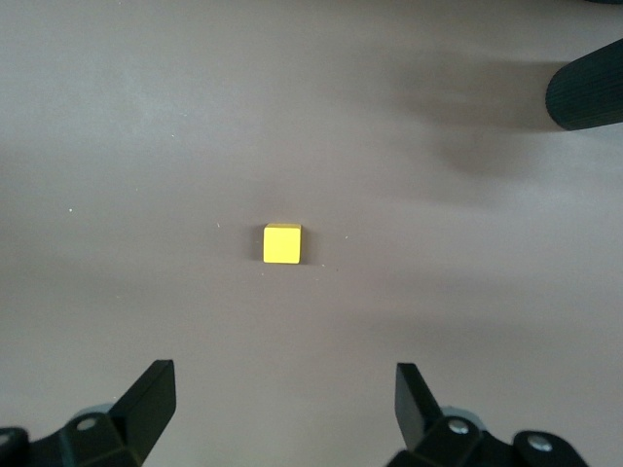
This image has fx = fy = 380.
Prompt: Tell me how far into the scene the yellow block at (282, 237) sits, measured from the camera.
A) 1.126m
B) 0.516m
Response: B

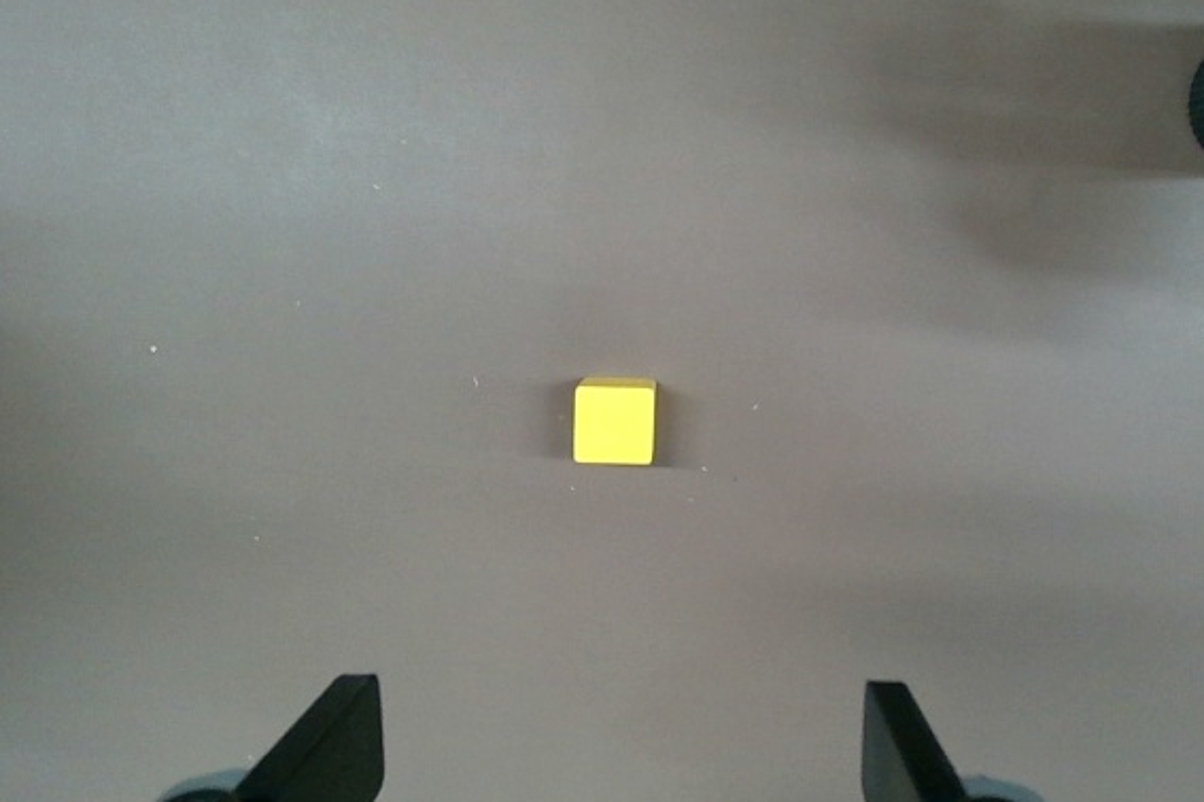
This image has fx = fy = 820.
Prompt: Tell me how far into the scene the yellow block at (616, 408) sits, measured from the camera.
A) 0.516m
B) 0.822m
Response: A

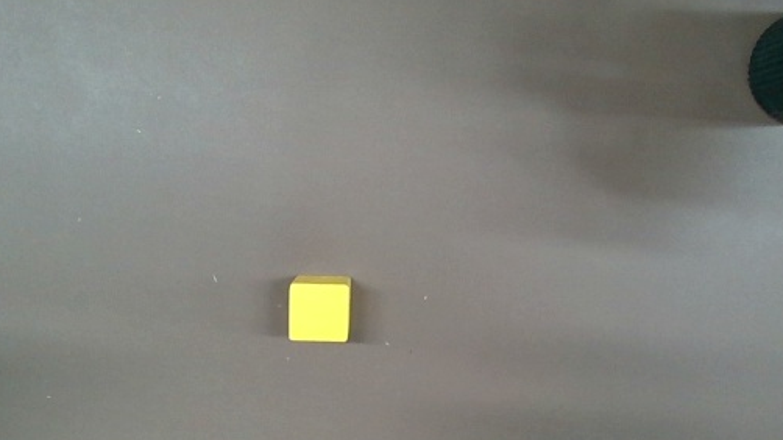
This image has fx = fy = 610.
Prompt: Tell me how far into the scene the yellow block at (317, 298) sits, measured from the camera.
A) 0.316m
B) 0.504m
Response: B

